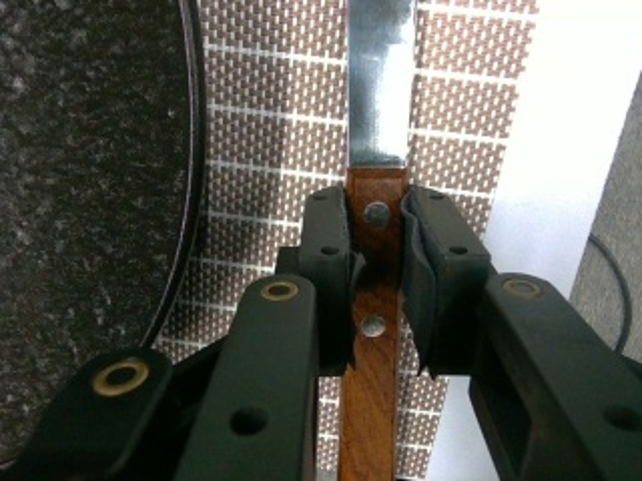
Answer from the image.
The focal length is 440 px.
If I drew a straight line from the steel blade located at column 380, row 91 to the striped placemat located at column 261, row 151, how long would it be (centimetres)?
3.1 cm
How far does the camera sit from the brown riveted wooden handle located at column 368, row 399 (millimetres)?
103 mm
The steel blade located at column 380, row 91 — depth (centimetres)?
8.5 cm
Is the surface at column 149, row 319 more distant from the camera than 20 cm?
Nope
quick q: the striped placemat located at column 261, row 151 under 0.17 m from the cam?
Yep
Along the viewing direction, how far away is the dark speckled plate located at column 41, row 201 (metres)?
0.101 m
